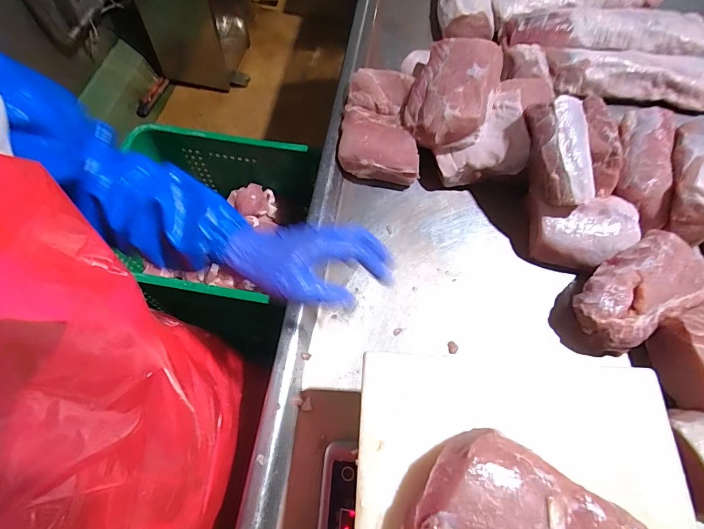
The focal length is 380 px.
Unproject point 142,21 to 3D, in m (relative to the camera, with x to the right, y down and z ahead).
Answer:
(-0.891, -1.030, 1.604)

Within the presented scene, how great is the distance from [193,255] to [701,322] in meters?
0.61

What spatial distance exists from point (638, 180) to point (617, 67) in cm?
27.5

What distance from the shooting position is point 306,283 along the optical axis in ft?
1.18

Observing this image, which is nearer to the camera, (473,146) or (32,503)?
(32,503)

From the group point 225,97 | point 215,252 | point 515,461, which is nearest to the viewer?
point 515,461

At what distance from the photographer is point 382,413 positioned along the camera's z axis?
1.202ft

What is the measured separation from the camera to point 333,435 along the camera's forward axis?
1.588 feet

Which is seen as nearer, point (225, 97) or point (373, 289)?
point (373, 289)

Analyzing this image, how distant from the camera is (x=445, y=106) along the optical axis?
57.3 centimetres

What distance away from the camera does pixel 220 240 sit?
0.35 m

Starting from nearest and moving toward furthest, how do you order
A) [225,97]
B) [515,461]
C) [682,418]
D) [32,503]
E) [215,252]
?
1. [32,503]
2. [515,461]
3. [215,252]
4. [682,418]
5. [225,97]

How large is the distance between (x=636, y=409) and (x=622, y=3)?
2.720 feet

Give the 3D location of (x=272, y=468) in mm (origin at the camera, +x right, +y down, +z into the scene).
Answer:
(-95, 245, 453)

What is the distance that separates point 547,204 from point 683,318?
22.3 centimetres

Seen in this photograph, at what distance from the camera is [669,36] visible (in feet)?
2.42

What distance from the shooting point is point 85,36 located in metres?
1.46

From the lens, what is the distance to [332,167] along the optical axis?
2.117ft

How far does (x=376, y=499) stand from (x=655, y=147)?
0.64m

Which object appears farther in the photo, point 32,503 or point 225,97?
point 225,97

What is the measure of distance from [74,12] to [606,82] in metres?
1.75

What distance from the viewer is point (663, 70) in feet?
2.25

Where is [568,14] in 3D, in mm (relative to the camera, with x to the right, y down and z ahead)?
(423, -487, 736)
